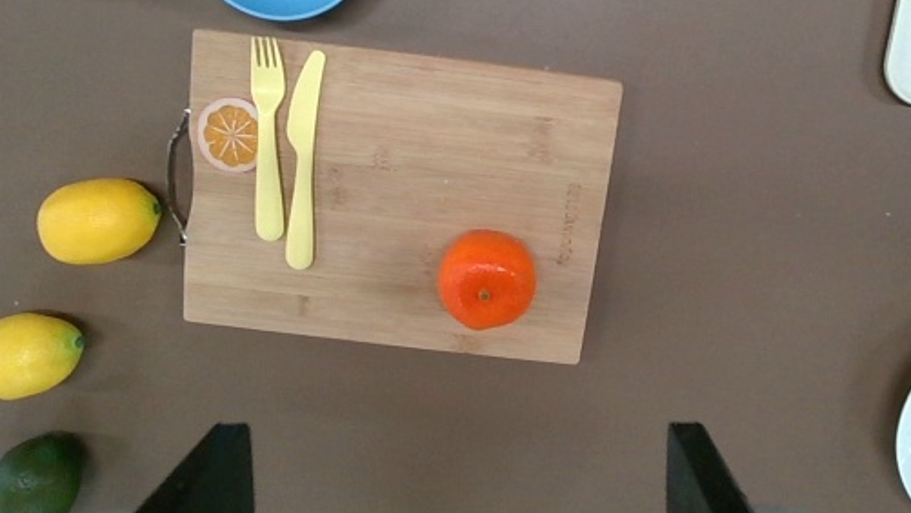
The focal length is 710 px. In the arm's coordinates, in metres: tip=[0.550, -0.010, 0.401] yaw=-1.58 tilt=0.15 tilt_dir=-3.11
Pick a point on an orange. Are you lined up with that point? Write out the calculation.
Orange: pixel (486, 268)
Where the gripper would land: (489, 131)
Error right in the image ≈ -0.003 m
Error up in the image ≈ -0.090 m
Image right, in the arm's axes = (cos(yaw), sin(yaw)) = (cos(-1.58), sin(-1.58)) = (-0.009, -1.000)
Image up, in the arm's axes = (-sin(yaw), cos(yaw)) = (1.000, -0.009)
Move = error right × image right + error up × image up = -0.003 × (-0.009, -1.000) + (-0.090) × (1.000, -0.009) = (-0.090, 0.004) m
Goal = tip + move = (0.550, -0.010) + (-0.090, 0.004) = (0.460, -0.006) m
Distance to move = √((-0.090)² + 0.004²) = 0.090 m
Lined up (within 0.02 m)? 0.090 ≥ 0.02, so no
